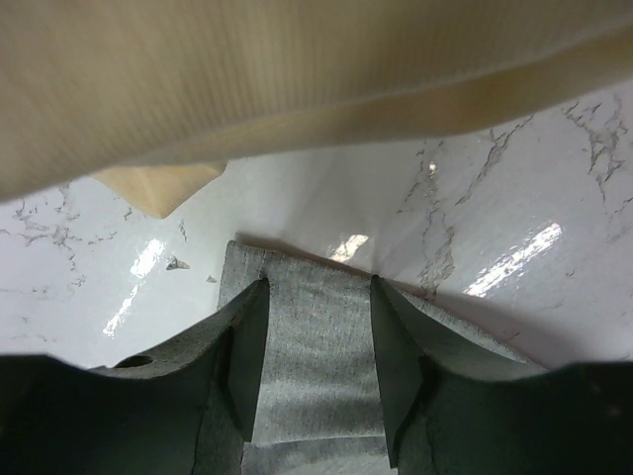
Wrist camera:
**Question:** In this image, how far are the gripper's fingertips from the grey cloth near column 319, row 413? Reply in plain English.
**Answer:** Distance from the fingertips to the grey cloth near column 319, row 413: 7.5 cm.

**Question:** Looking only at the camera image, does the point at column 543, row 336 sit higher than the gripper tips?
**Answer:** No.

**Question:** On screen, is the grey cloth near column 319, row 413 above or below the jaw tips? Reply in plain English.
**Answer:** In the camera image, the grey cloth near column 319, row 413 is below the jaw tips.

